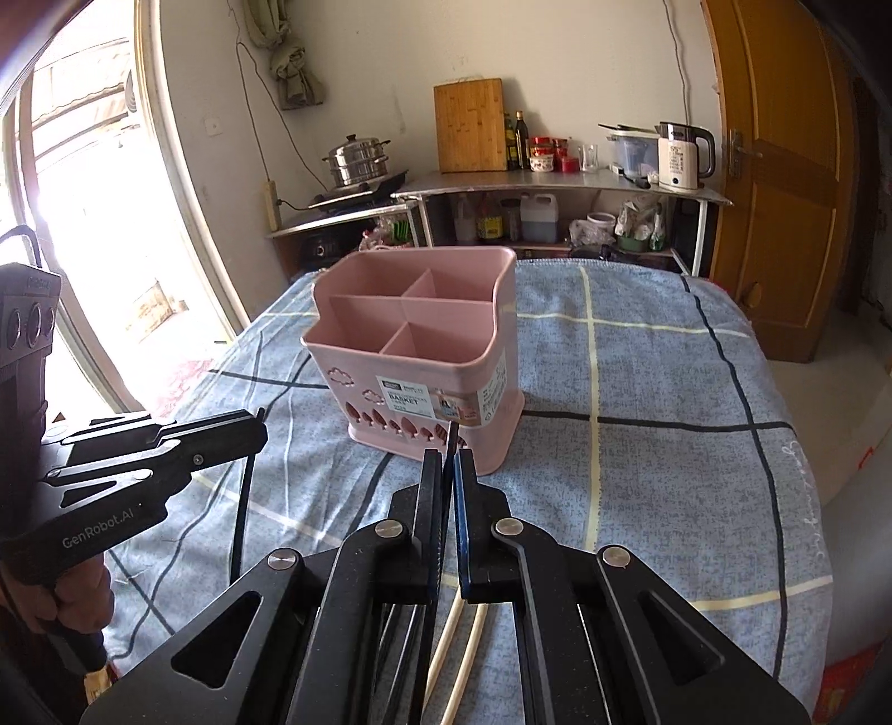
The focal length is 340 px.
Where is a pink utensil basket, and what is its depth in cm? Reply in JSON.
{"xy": [413, 338], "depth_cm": 25.4}
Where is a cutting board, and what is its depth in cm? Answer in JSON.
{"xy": [469, 109], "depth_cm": 113.8}
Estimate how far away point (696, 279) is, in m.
0.398
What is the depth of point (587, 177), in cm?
102.4
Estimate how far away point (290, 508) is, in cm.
25.5
